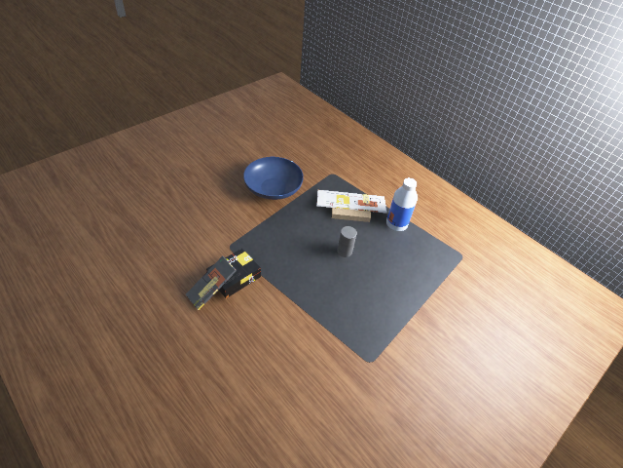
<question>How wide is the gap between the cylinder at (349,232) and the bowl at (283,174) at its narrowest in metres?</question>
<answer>about 0.180 m</answer>
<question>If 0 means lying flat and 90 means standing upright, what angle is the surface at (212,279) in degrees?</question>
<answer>about 30 degrees</answer>
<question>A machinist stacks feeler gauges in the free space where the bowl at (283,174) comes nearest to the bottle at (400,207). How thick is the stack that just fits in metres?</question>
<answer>about 0.231 m</answer>
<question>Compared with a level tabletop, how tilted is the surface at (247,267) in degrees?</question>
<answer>about 1 degree</answer>
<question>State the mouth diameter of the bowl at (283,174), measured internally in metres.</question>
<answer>about 0.149 m</answer>
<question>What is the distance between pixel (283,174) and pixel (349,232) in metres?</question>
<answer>about 0.303 m</answer>
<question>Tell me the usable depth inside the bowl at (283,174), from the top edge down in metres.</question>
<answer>about 0.039 m</answer>
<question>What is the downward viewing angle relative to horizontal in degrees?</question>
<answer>about 48 degrees</answer>
